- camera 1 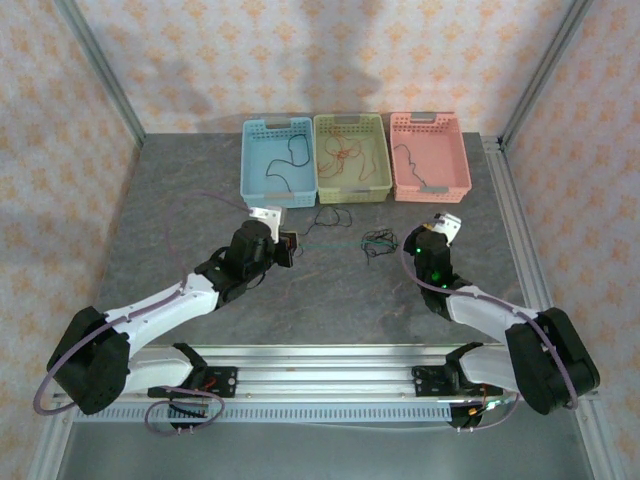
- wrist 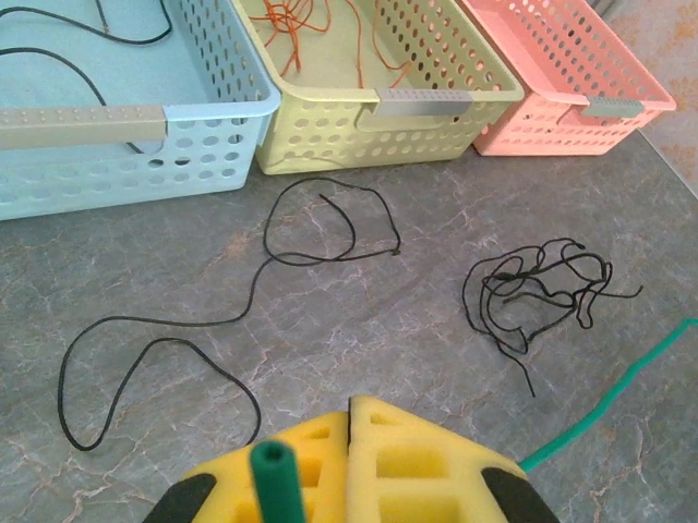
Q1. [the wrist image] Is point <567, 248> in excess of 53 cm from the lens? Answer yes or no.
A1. No

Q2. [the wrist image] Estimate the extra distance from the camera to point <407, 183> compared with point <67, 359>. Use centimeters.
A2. 14.8

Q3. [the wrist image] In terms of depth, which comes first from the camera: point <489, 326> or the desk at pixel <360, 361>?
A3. desk at pixel <360, 361>

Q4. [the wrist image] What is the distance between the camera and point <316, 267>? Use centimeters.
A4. 28.9

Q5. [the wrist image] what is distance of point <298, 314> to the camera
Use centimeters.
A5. 26.7

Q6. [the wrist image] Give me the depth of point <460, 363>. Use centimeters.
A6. 28.6

